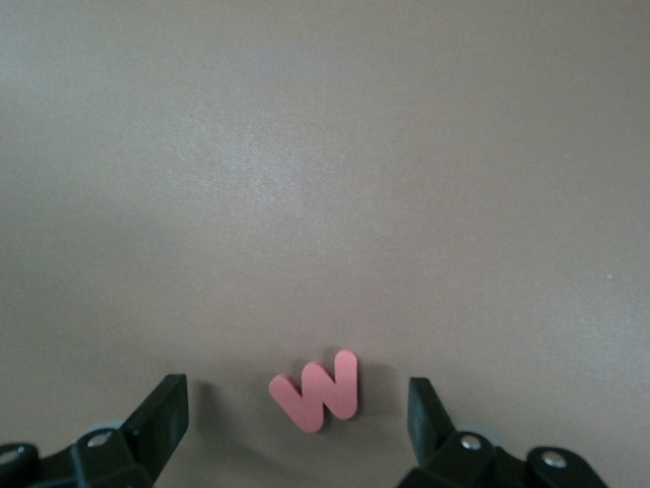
Which one is less deep in the scene, pixel (365, 121) or pixel (135, 418)?
Options: pixel (135, 418) | pixel (365, 121)
pixel (135, 418)
Say the depth of pixel (471, 207).
Options: 10.9 cm | 16.7 cm
16.7 cm
Where along the depth axis is pixel (320, 15), counting from the camera?
Options: 6.3 cm | 10.6 cm | 17.9 cm
17.9 cm
